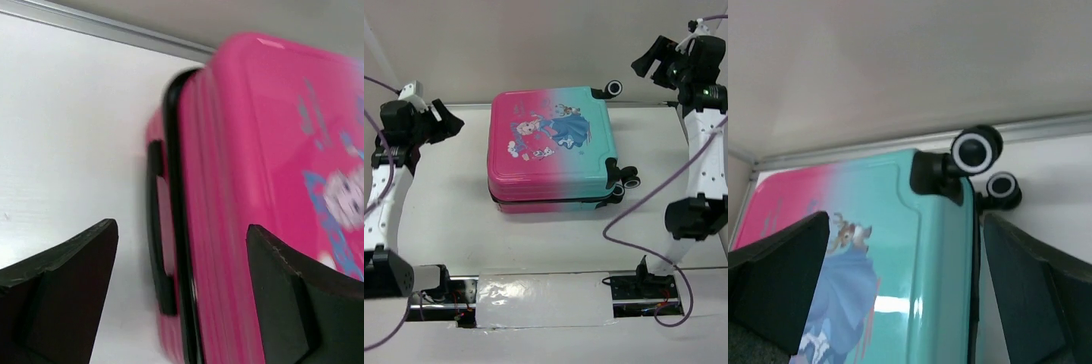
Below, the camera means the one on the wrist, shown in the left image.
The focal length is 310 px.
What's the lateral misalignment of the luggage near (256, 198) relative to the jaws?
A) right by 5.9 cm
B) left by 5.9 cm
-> A)
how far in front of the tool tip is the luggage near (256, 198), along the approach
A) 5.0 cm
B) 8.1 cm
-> B)
